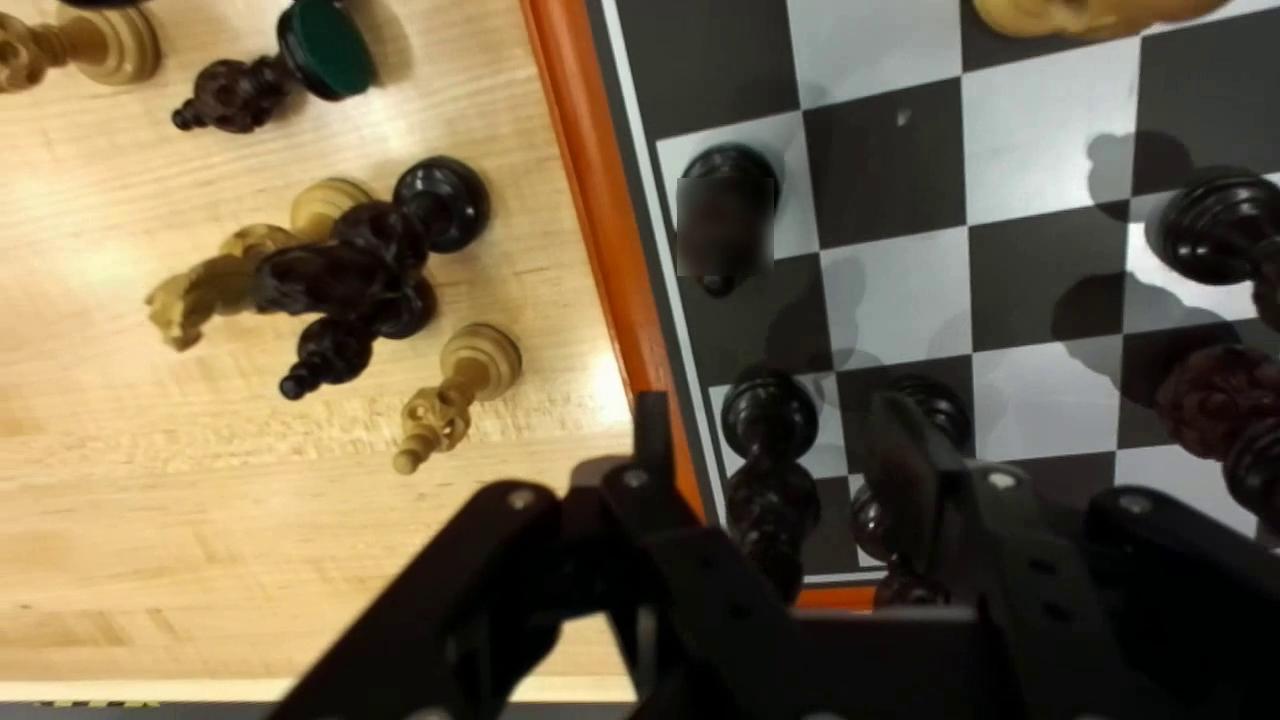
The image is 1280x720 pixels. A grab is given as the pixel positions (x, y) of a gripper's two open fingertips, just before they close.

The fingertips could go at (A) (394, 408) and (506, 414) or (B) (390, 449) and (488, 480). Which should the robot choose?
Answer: A

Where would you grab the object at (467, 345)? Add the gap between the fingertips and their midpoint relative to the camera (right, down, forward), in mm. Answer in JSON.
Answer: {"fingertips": [[429, 346], [464, 459]], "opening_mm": 44, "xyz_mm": [-63, 15, 239]}

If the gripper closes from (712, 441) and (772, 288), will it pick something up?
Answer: No

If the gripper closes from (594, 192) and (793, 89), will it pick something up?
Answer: No

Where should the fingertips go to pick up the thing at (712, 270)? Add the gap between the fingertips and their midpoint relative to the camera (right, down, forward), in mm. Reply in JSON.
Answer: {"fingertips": [[632, 263], [829, 174]], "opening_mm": 51, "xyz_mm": [20, -33, 174]}

